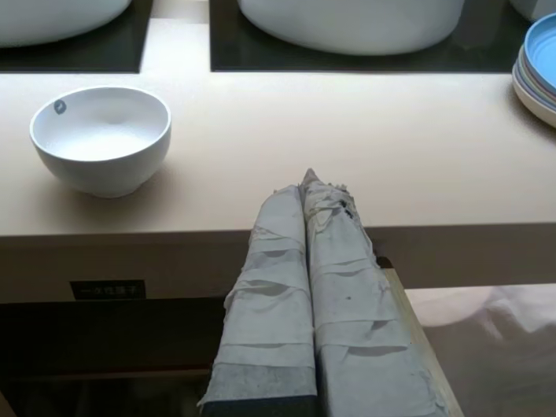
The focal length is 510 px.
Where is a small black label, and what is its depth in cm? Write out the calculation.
Pixel: (108, 289)
Opposite edges: (72, 291), (145, 289)
Apparent size = sqrt((145 - 72)^2 + (291 - 289)^2) = 73 px
Real size: about 5.9 cm
Distance = focal length * real size / apparent size = 510 * 5.9 / 73 = 41.2 cm
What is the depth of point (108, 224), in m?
0.39
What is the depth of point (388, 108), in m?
0.53
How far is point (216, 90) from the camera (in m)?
0.54
